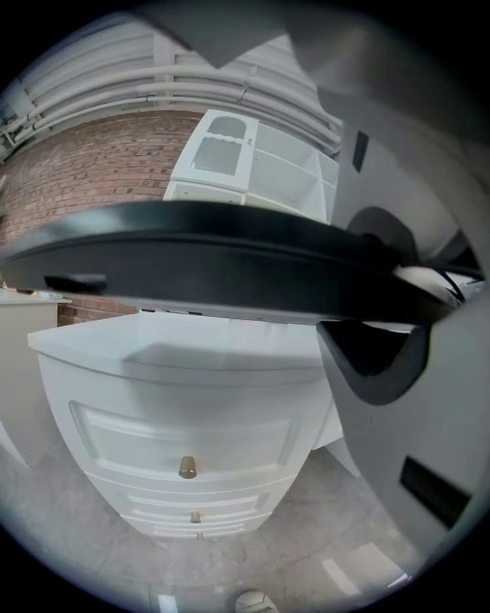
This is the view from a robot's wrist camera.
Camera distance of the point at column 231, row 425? ~13.1 cm
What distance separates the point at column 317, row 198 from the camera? ~59.7 cm
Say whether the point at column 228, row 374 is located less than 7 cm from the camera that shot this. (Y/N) N
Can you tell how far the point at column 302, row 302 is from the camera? ~5.4 cm
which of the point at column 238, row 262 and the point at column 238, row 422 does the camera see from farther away The point at column 238, row 422
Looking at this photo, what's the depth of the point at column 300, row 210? ~73.2 cm
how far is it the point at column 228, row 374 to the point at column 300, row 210 ~95.4 cm
